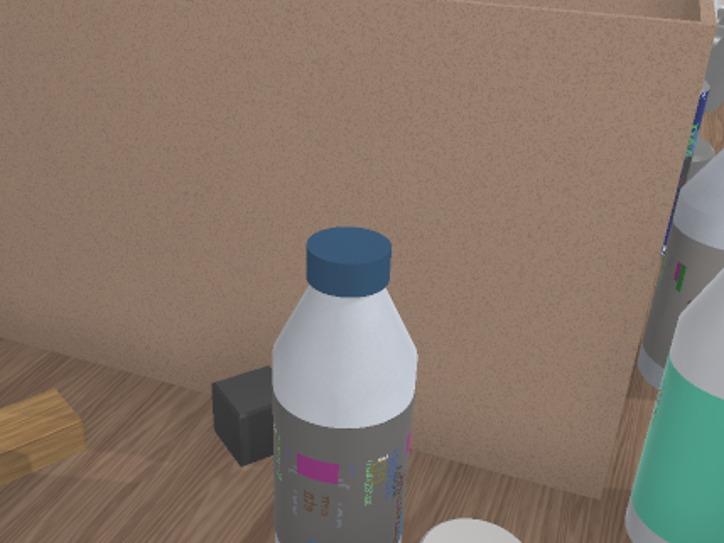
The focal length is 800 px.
What's the distance to the cube at pixel (245, 413) from the camera position? Roughly is fine. Close to 15 in.
Tell me how far into the scene the bottle at pixel (341, 420) sits, measured from the camera. Roughly is fine. Around 11 in.
Find the distance between the point at (331, 299) and the camera. Roughly is fine. 11 in, roughly.
Which is nearer to the camera, would you say: the point at (615, 299) or the point at (49, 90)? The point at (615, 299) is the nearer one.
Which is further off, the point at (16, 430) or the point at (439, 533)? The point at (16, 430) sits farther back.
Is the point at (36, 211) in excess of 8 in from the lens? yes
From where this photo was taken, how far away is the point at (311, 220)? Roughly is fine. The depth is 15 in.
